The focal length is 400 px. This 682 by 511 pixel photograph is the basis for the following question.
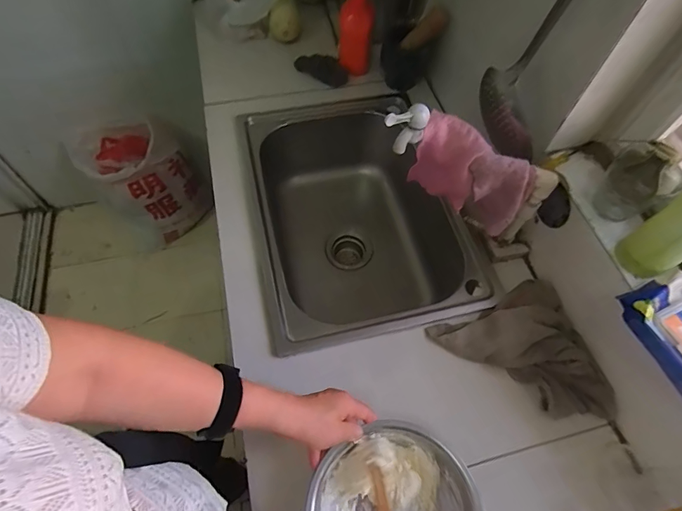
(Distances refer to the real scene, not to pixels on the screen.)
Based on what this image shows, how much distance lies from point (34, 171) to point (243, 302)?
1.410 meters

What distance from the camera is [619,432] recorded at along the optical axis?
0.580 metres

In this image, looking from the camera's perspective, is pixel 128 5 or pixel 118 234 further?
pixel 118 234

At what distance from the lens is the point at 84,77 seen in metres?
1.420

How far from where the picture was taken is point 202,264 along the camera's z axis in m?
1.571

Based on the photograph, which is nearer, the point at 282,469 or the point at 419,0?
the point at 282,469

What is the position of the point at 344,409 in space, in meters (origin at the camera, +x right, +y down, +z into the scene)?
(0.004, 0.183, 0.471)

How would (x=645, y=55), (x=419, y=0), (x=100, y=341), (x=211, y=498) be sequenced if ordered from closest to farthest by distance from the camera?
(x=100, y=341) < (x=211, y=498) < (x=645, y=55) < (x=419, y=0)

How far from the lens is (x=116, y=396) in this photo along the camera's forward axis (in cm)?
34.1

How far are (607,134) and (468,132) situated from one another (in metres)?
0.235

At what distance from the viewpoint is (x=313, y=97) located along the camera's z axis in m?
0.906

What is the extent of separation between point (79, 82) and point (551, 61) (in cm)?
153.8

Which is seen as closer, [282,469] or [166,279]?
[282,469]

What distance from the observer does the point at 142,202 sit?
4.722 feet

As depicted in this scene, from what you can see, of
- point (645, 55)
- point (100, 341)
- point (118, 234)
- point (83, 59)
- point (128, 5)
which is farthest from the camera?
point (118, 234)

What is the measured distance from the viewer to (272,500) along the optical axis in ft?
1.812

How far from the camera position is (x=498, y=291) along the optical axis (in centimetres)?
68.8

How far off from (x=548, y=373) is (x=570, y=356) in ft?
0.135

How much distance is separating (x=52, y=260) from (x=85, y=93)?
69.3 centimetres

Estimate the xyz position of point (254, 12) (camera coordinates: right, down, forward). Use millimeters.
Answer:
(-217, -612, 996)

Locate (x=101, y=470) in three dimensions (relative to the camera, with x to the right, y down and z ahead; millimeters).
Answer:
(-143, 129, 237)

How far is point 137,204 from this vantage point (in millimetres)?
1443

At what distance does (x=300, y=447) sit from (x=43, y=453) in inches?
16.56
